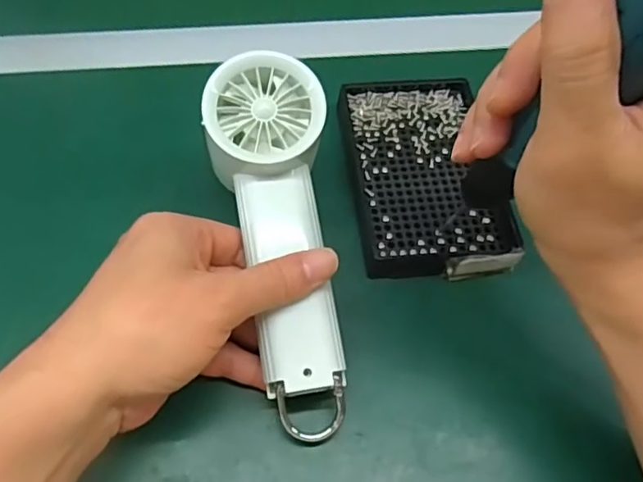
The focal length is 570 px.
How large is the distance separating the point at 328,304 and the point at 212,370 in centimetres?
7.0

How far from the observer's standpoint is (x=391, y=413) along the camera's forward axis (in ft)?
0.99

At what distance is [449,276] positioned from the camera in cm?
34.5

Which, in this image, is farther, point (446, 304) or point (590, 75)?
point (446, 304)

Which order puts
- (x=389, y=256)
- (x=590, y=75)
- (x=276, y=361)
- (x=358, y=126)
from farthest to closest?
(x=358, y=126), (x=389, y=256), (x=276, y=361), (x=590, y=75)

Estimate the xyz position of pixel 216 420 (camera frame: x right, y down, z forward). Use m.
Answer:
(-0.054, 0.094, 0.293)

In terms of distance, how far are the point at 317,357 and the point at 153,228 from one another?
0.10 m

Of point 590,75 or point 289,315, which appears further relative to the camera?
point 289,315

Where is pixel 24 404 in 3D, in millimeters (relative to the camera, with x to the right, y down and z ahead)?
(-113, 62, 209)

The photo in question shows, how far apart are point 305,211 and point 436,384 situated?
120mm

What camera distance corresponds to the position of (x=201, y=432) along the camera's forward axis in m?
0.29

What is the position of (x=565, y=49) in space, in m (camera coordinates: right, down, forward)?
(0.077, -0.061, 0.187)

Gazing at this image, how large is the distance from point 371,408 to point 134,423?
0.404ft

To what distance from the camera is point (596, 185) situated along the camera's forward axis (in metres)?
0.20

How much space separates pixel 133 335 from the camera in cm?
21.9

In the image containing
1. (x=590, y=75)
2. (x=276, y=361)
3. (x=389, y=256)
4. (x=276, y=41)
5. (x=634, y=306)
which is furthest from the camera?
(x=276, y=41)

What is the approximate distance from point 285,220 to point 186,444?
12.5 centimetres

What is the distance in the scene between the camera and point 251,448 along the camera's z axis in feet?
0.95

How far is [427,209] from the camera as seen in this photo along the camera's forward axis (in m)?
0.35

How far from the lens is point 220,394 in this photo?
299mm

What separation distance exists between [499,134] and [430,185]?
0.400ft

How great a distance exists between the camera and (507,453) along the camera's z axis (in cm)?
30.1

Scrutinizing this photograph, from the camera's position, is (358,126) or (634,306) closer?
(634,306)
